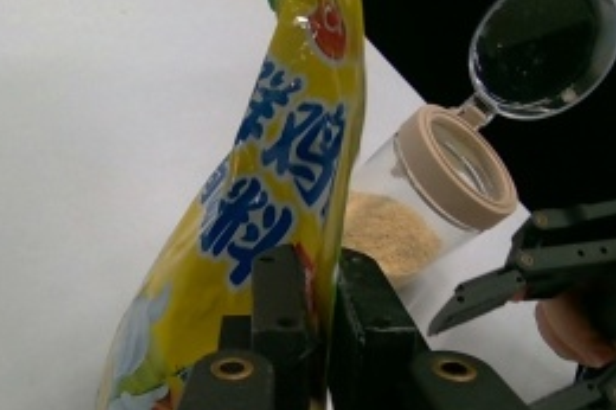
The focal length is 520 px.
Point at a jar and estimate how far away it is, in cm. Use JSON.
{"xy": [430, 188], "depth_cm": 27.6}
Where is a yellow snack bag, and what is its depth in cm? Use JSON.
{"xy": [273, 216], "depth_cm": 11.0}
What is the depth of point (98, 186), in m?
0.265
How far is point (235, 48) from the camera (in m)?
0.404
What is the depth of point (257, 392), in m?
0.068
